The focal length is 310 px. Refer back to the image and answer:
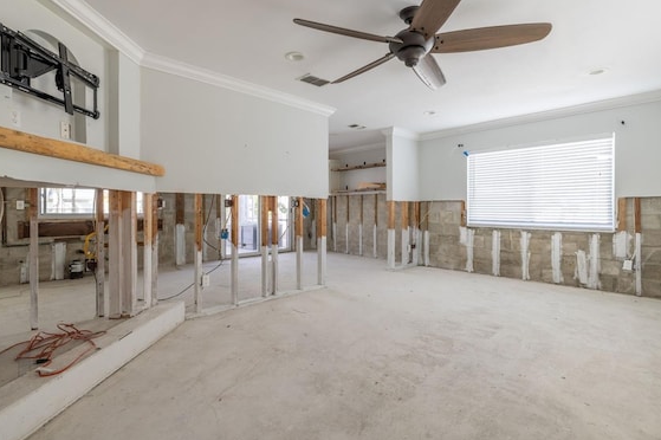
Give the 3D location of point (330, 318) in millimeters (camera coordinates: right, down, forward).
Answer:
(-1, 1044, 3315)

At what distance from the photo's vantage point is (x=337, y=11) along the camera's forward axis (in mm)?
2315

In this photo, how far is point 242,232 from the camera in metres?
8.51

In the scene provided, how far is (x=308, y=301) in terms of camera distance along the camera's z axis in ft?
13.0

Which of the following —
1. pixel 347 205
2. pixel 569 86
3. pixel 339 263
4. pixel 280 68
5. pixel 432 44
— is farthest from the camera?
pixel 347 205

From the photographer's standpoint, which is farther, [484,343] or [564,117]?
[564,117]

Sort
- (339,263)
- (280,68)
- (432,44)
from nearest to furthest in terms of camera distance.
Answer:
(432,44) < (280,68) < (339,263)

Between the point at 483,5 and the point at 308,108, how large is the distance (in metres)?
2.55

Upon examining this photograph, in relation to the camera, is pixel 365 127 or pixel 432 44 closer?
pixel 432 44

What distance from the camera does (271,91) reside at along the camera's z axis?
3834mm

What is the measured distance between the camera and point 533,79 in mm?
3602

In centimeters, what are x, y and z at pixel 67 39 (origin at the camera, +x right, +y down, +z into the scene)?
(-199, -137, 231)

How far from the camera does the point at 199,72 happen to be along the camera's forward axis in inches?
128

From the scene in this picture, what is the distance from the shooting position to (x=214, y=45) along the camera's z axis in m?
2.78

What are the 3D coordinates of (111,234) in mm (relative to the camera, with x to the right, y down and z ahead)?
(-1901, 126, 2688)

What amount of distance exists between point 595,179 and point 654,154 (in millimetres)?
651

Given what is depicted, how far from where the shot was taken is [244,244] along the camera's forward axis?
8512 mm

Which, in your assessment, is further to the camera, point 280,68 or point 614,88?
point 614,88

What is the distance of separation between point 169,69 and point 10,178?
76.8 inches

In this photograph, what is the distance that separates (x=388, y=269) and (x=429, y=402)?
4197 mm

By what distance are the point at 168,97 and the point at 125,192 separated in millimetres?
1099

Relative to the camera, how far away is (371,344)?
8.78 ft

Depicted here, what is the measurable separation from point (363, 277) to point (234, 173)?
2.87 m
